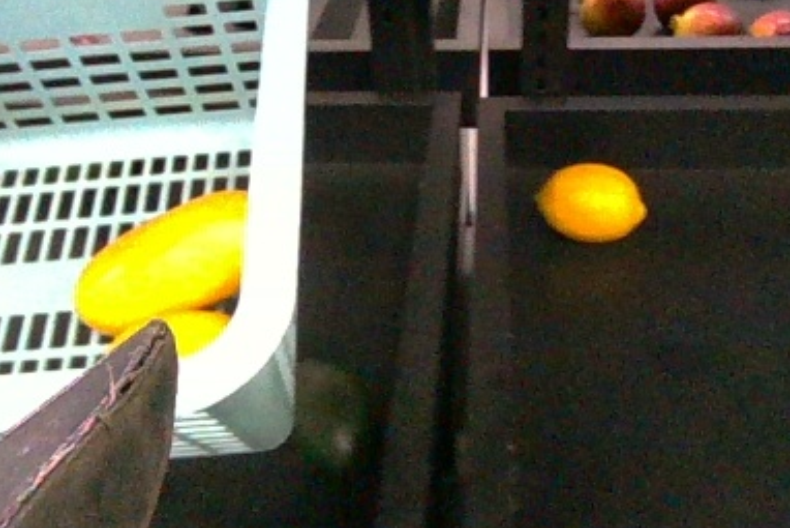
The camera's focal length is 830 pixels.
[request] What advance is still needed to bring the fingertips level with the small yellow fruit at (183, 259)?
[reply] Estimated 0.266 metres.
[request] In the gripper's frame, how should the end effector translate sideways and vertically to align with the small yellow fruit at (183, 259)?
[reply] It's 0.144 metres left and 0.180 metres down in the gripper's frame.
